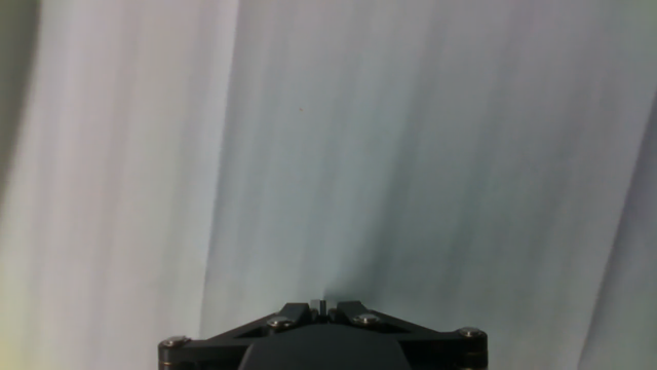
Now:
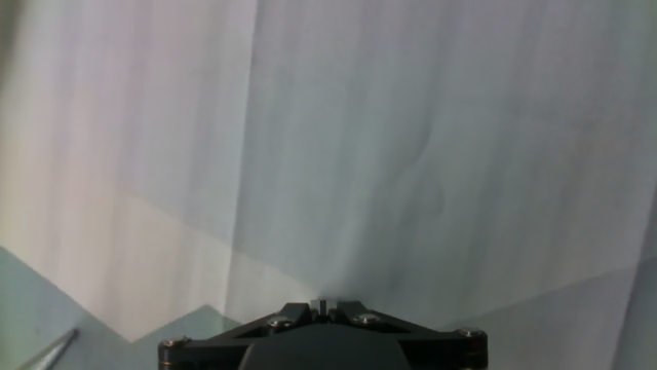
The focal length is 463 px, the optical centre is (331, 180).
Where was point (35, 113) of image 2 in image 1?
[6, 311]
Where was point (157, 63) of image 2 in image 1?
[118, 274]
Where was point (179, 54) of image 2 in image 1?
[138, 267]
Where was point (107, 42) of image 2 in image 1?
[72, 254]
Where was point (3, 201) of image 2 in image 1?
out of view
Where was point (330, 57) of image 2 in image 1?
[277, 275]
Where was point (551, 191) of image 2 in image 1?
out of view
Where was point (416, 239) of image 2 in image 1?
out of view
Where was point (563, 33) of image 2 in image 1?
[486, 266]
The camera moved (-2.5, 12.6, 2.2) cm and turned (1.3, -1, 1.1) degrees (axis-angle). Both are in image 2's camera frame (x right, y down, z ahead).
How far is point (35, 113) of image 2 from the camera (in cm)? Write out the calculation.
Match in image 1: (6, 311)
Lens distortion: small
Corrected for the turn = (6, 311) rotated by (-1.3, 1, -1.1) degrees = (18, 327)
Disparity in y = 327 − 113 = 214 px
Pixels from centre = 327 − 180 = 147 px
Depth = (focal length × move down − pixels from centre × move ahead) / disparity = (463 × 12.6 − 147 × 2.2) / 214 = (5833.8 − 323.4) / 214 = 5510.4 / 214 = 25.7 cm
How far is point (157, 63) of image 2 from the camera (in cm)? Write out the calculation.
Match in image 1: (118, 274)
Lens distortion: small
Corrected for the turn = (118, 274) rotated by (-1.3, 1, -1.1) degrees = (129, 288)
Disparity in y = 288 − 63 = 225 px
Pixels from centre = 288 − 180 = 108 px
Depth = (focal length × move down − pixels from centre × move ahead) / disparity = (463 × 12.6 − 108 × 2.2) / 225 = (5833.8 − 237.6) / 225 = 5596.2 / 225 = 24.9 cm
